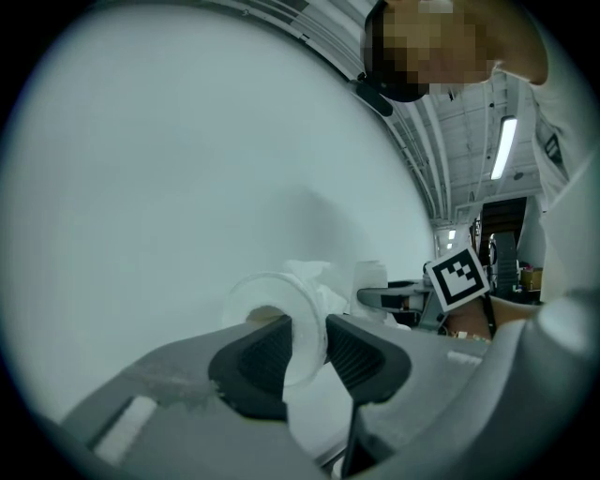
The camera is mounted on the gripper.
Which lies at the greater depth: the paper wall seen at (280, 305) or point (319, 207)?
point (319, 207)
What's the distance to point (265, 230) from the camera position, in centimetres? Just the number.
25.1
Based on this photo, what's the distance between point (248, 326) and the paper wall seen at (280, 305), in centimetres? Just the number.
3.0
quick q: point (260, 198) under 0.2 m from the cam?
No.
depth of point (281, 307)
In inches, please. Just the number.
4.0
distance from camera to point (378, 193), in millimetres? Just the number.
607
